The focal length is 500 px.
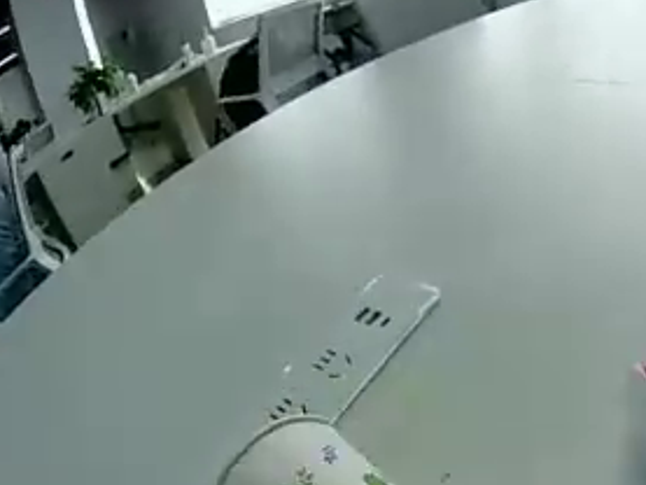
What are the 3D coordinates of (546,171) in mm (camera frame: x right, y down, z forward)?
(192, -65, 396)

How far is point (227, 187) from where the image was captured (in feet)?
2.116

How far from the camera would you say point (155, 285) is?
0.490m

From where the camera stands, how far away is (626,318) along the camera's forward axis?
233mm

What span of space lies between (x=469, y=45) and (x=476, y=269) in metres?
0.745

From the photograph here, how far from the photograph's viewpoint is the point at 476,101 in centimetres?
60.3

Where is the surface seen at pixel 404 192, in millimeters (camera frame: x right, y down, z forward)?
(74, -46, 449)

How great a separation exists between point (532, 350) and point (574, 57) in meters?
0.631

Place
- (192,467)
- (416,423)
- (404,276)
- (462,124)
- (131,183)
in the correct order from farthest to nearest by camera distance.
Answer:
(131,183) → (462,124) → (404,276) → (192,467) → (416,423)

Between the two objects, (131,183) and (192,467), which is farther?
(131,183)

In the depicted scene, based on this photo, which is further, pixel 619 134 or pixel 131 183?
pixel 131 183

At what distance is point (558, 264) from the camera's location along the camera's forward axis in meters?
0.291

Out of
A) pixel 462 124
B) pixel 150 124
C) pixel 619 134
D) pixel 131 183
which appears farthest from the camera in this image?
pixel 150 124

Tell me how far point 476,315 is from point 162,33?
17.196ft

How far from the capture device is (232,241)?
1.640 feet

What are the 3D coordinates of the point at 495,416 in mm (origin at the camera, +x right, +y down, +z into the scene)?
(81, 86, 220)

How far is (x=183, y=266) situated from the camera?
0.498 metres

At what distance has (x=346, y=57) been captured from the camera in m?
2.651

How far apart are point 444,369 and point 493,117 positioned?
1.236 ft

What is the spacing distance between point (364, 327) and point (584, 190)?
0.209 metres

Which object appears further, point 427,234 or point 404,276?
point 427,234

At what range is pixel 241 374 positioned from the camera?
1.061 feet

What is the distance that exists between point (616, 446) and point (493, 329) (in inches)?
4.11
